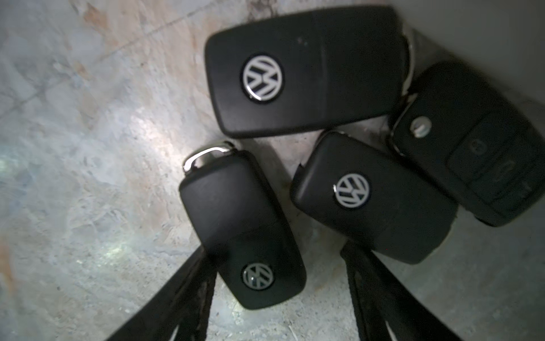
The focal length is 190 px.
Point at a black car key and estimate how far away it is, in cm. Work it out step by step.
Location: (241, 230)
Endpoints: (210, 160), (277, 303)
Size in pixels = √((277 - 210)² + (303 - 160)²) = 158 px
Real size ≈ 6.4 cm
Distance from the camera = focal length × real size / size in pixels = 190 × 6.4 / 158 = 7.7 cm
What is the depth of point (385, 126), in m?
0.084
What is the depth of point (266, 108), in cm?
6.9
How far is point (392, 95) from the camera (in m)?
0.069
